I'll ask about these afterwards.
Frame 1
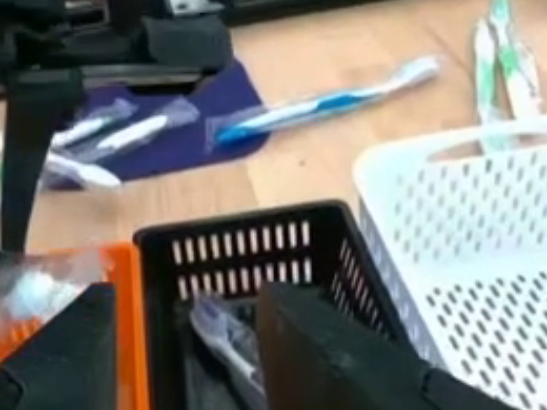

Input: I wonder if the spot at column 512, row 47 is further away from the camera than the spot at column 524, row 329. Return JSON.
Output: {"answer": true}
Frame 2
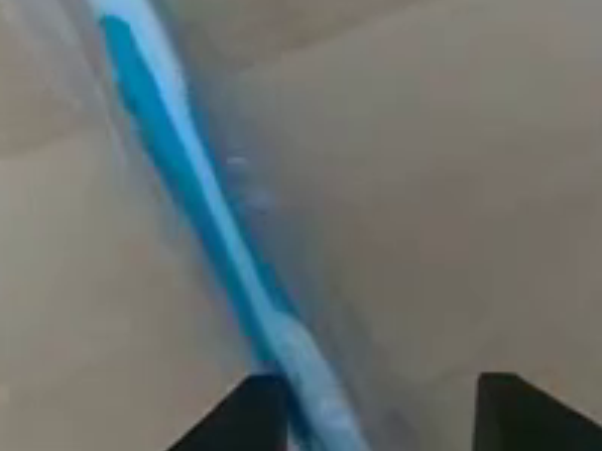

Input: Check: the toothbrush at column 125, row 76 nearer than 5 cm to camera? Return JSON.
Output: {"answer": false}
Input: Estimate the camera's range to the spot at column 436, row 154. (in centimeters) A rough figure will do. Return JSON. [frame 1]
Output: {"answer_cm": 36}
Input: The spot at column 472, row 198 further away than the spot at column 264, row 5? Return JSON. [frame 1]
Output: {"answer": false}
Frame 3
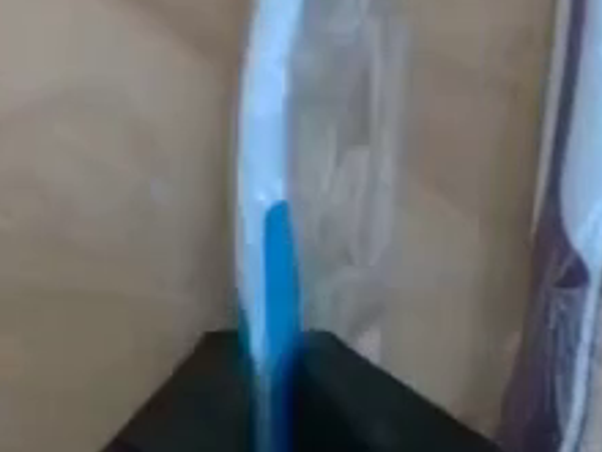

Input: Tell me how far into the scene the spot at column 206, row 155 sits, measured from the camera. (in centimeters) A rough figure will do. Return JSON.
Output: {"answer_cm": 10}
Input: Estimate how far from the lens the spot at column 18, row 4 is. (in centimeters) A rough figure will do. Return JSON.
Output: {"answer_cm": 10}
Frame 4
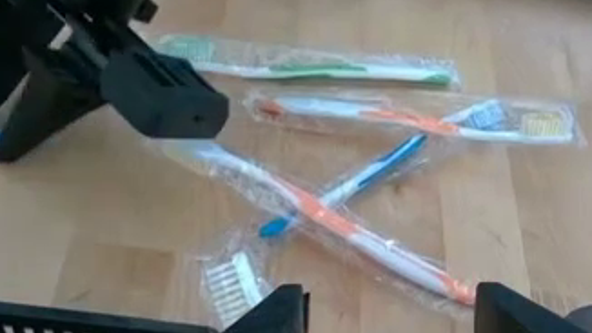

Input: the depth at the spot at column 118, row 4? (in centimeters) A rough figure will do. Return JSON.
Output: {"answer_cm": 25}
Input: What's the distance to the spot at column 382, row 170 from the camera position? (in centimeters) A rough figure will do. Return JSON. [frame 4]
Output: {"answer_cm": 33}
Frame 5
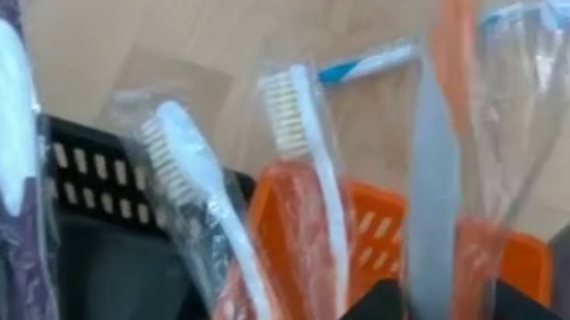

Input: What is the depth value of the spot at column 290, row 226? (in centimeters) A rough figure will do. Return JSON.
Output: {"answer_cm": 19}
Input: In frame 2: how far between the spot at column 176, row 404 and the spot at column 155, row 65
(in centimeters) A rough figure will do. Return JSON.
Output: {"answer_cm": 4}
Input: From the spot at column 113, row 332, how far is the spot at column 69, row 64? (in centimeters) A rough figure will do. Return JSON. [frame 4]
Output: {"answer_cm": 12}
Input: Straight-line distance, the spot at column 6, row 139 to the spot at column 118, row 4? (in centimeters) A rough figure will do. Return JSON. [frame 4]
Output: {"answer_cm": 9}
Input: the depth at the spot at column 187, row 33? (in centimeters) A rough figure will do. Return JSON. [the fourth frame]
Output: {"answer_cm": 38}
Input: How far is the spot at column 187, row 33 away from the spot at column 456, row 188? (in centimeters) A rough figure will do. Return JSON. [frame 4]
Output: {"answer_cm": 19}
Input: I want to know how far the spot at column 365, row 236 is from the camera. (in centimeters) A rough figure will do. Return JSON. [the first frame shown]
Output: {"answer_cm": 34}
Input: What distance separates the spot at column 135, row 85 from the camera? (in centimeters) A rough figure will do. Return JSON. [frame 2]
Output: {"answer_cm": 11}
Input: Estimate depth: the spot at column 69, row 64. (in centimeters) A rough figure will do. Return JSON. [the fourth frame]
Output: {"answer_cm": 26}
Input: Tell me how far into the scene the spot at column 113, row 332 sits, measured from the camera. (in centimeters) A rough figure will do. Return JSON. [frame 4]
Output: {"answer_cm": 21}
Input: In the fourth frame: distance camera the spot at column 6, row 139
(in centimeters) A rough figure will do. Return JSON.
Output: {"answer_cm": 29}
